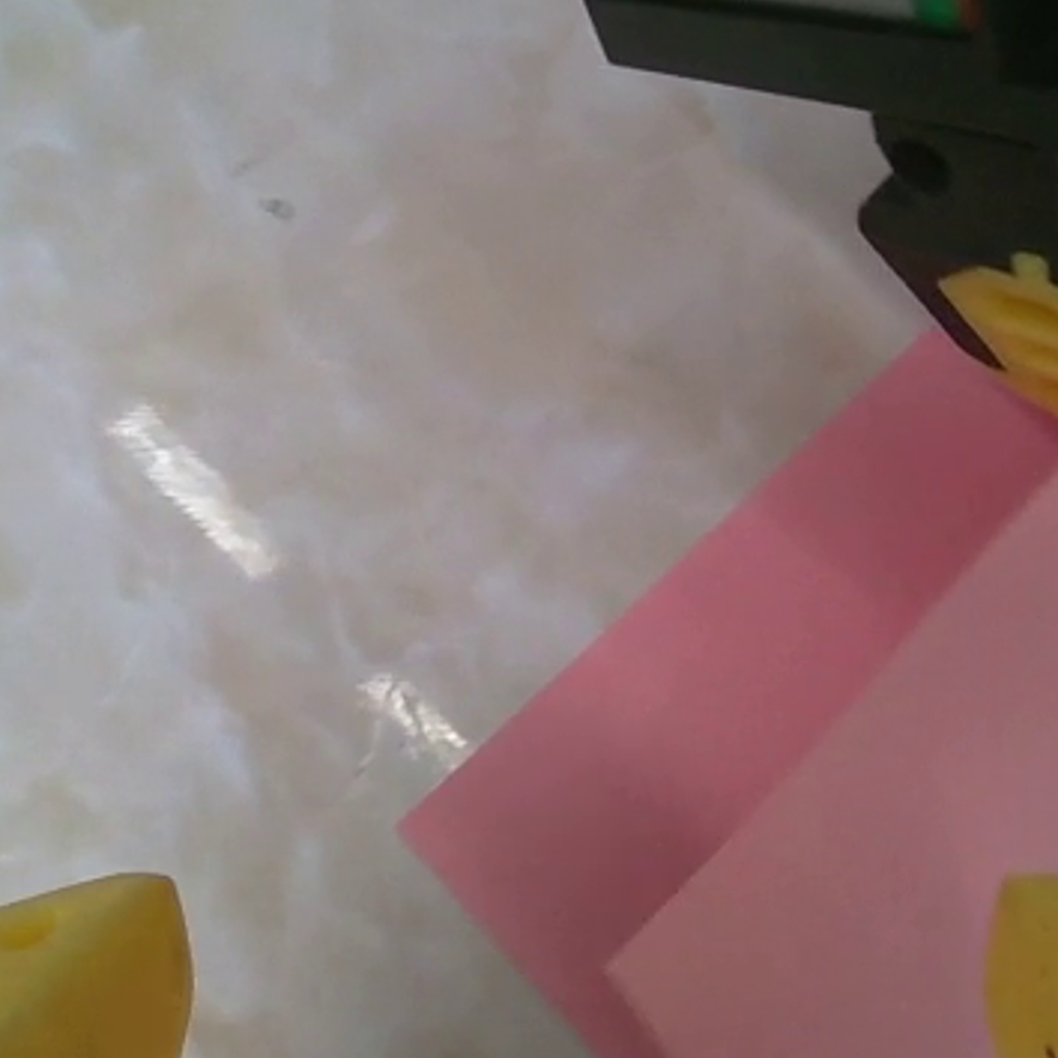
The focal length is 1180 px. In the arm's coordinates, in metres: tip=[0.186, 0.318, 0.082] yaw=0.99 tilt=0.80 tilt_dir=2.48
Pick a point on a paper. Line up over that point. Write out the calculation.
Paper: at (638, 760)
Spot straight below the gripper: (547, 923)
Gap right in the image ≈ 0.014 m
Gap up in the image ≈ 0.022 m
Image right, in the arm's axes = (cos(yaw), sin(yaw)) = (cos(0.99), sin(0.99)) = (0.549, 0.836)
Image up, in the arm's axes = (-sin(yaw), cos(yaw)) = (-0.836, 0.549)
Move = gap right × image right + gap up × image up = 0.014 × (0.549, 0.836) + 0.022 × (-0.836, 0.549) = (-0.011, 0.024) m
Target = tip + move = (0.186, 0.318) + (-0.011, 0.024) = (0.175, 0.342) m
Distance to move = √((-0.011)² + 0.024²) = 0.026 m
Lined up already (within 0.02 m)? 0.026 ≥ 0.02, so no
